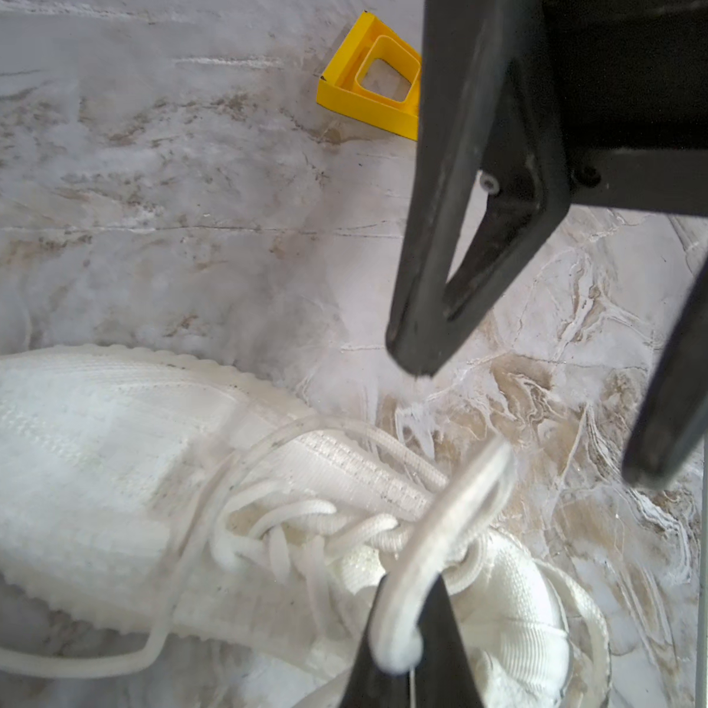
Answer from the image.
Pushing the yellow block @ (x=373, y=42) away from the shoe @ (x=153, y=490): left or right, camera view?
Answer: Right.
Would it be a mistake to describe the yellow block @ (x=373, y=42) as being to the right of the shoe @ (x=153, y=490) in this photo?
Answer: No.
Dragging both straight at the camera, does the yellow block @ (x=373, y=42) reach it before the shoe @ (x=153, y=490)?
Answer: No.
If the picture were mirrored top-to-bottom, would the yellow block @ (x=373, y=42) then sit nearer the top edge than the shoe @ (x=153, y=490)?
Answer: No.
